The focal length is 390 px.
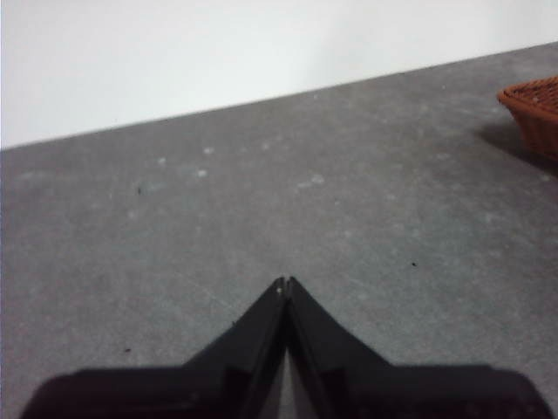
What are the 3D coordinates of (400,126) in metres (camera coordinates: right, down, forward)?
(0.160, -0.117, 0.553)

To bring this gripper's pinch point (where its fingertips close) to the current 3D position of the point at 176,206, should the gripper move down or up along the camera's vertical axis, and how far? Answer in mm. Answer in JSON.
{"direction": "up", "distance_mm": 31}

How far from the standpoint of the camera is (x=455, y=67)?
2.535 feet

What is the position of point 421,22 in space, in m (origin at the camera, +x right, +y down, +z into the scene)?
(0.258, -0.356, 0.755)

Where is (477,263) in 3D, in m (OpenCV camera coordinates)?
(0.146, 0.041, 0.304)

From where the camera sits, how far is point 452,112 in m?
0.57

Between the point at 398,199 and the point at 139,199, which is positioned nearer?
the point at 398,199

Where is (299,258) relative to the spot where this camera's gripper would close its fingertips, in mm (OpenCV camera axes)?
(12, 14, 198)

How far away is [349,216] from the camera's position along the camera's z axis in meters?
0.38

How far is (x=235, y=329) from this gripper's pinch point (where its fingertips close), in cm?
4.0

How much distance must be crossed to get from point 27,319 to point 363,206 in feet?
0.99

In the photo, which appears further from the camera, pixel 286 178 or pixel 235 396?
pixel 286 178

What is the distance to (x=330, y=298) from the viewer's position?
11.37 inches

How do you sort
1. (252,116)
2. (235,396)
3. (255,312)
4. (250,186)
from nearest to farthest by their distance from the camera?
(235,396), (255,312), (250,186), (252,116)

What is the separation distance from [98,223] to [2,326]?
0.451 ft

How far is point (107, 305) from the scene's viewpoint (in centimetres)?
30.8

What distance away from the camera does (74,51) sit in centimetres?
62.3

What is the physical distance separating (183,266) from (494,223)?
0.27 meters

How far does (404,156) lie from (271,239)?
0.21m

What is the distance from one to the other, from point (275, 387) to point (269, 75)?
2.246 feet

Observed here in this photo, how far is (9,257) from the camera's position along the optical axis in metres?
0.38

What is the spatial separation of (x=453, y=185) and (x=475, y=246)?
10.1cm

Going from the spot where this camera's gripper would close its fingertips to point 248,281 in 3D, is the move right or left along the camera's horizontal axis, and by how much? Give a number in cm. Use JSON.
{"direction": "left", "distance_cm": 3.0}

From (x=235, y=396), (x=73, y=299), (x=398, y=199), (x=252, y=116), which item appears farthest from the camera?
(x=252, y=116)

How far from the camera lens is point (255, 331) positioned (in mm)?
93

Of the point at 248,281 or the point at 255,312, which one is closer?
the point at 255,312

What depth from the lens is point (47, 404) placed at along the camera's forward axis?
0.05 m
